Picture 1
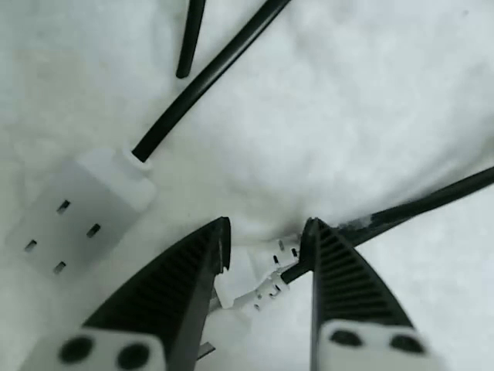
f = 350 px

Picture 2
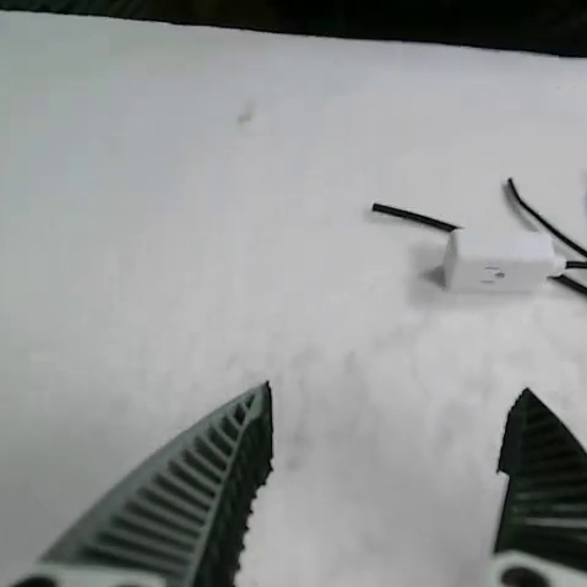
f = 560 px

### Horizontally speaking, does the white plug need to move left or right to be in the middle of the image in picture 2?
left

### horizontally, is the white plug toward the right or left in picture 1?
left

